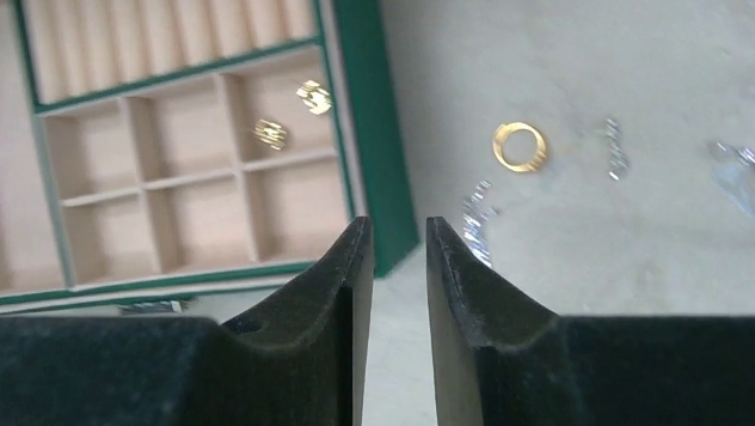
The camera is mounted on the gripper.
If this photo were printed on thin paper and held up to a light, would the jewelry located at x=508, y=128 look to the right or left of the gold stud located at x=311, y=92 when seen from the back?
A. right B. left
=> B
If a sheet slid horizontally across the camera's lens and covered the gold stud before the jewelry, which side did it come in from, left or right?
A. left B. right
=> A
